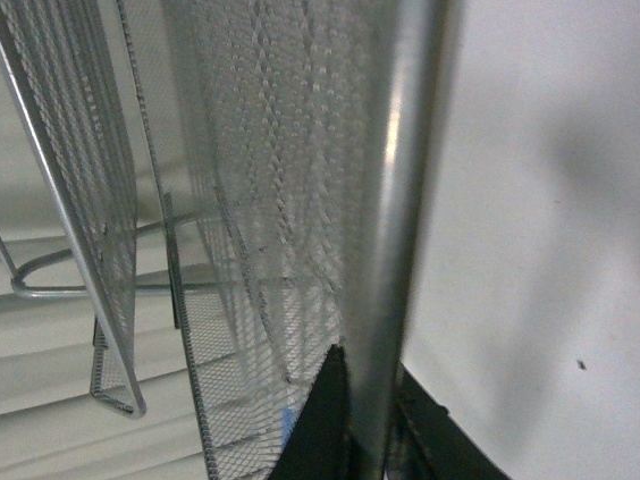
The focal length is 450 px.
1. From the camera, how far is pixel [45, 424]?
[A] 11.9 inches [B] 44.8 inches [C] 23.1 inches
C
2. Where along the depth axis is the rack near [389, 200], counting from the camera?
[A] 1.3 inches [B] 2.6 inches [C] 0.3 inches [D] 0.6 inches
B
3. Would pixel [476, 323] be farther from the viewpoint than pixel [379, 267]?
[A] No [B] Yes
B
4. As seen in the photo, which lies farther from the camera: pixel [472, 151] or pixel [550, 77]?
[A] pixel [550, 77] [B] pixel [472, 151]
B
